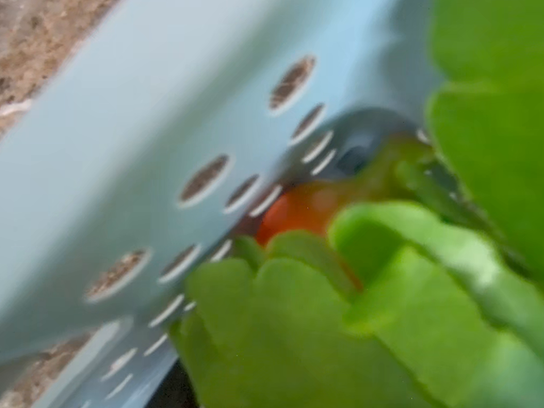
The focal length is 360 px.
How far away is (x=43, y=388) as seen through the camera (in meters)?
0.12

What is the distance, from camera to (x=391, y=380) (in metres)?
0.05

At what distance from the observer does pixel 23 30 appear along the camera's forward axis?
130 mm

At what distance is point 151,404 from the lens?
0.07 meters

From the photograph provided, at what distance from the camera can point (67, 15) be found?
0.13 meters

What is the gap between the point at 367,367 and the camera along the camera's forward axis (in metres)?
0.05

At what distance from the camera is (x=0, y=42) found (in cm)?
13.1
